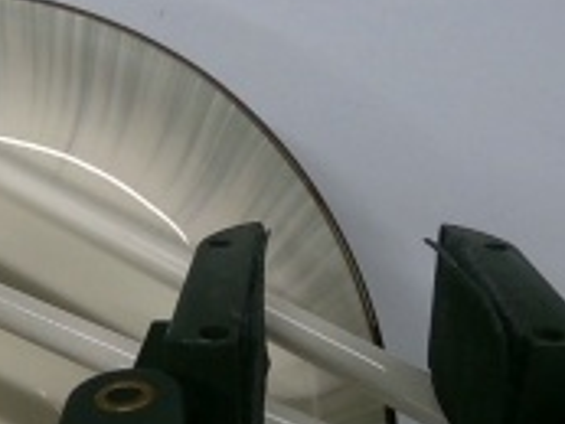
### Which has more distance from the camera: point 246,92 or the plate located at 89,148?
point 246,92

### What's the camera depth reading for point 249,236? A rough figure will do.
10 cm

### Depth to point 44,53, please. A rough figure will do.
15 cm

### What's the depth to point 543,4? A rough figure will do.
19 cm

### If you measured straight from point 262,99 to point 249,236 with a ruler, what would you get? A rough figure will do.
8 cm

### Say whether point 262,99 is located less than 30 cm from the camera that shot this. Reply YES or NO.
YES

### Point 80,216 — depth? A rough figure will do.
14 cm

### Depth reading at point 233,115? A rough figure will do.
13 cm

